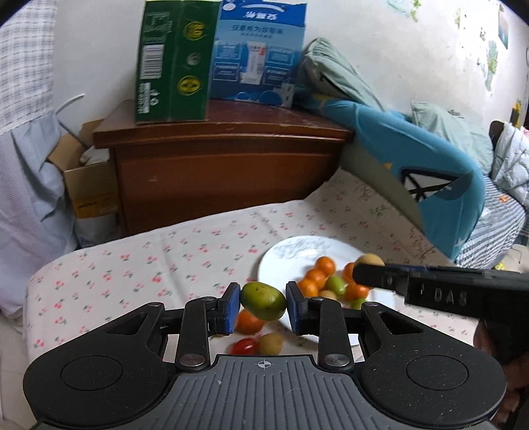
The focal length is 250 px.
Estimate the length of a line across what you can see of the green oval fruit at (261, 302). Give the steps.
True size ≈ 2.1 cm
Endpoints: (255, 316), (270, 285)
Size in the image = sqrt((270 - 255)^2 + (316 - 285)^2) = 34 px
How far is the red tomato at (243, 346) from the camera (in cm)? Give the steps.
True size ≈ 2.8 cm
Endpoints: (231, 346), (258, 346)
Size in the image = 258 - 231 = 27 px
Depth = focal length * true size / size in the image = 250 * 2.8 / 27 = 25.9 cm
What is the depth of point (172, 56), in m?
0.28
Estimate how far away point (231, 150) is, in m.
0.42
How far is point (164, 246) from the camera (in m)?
0.36
